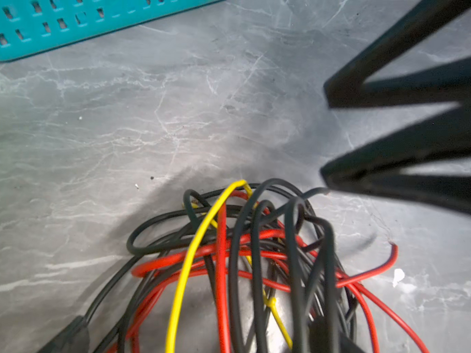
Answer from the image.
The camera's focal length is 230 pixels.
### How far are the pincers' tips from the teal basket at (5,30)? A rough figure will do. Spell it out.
Seventeen centimetres

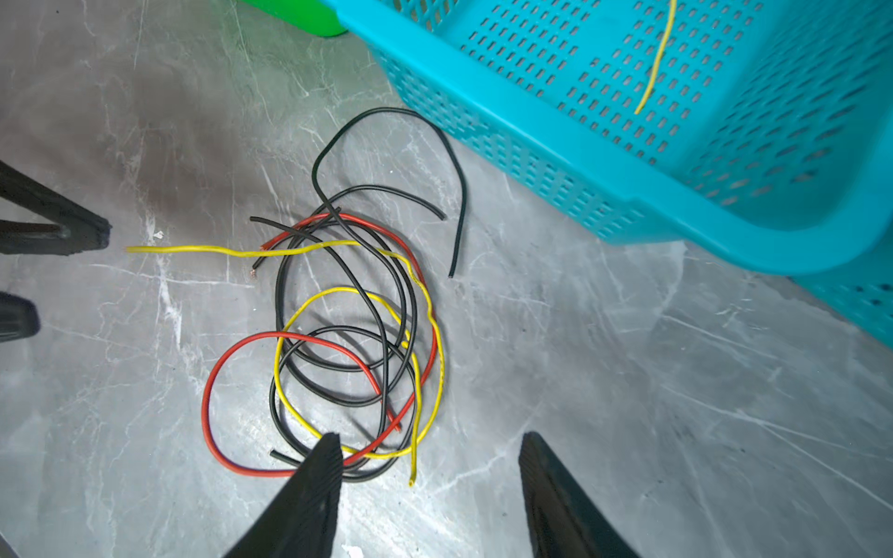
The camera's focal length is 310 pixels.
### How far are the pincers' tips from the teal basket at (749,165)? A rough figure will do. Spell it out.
Eighteen centimetres

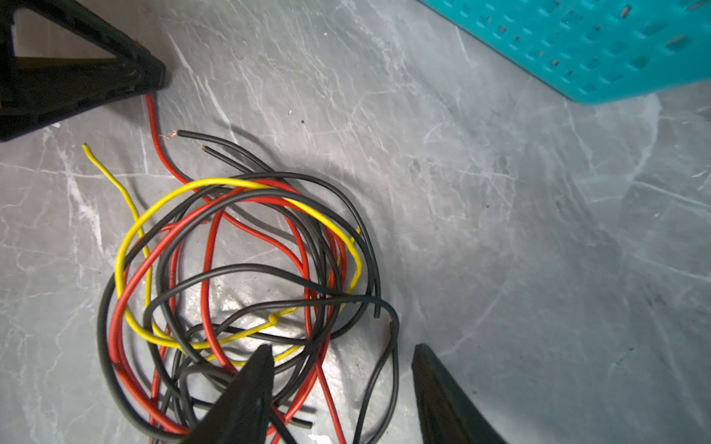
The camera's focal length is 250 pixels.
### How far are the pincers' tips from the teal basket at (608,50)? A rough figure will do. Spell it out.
Sixteen centimetres

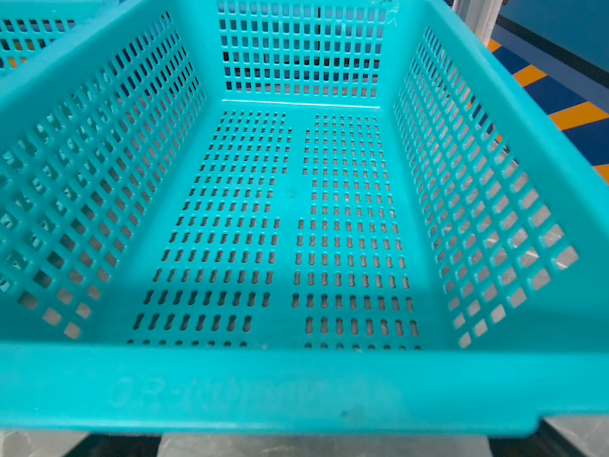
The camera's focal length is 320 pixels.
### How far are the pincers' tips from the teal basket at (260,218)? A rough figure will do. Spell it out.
Seventeen centimetres

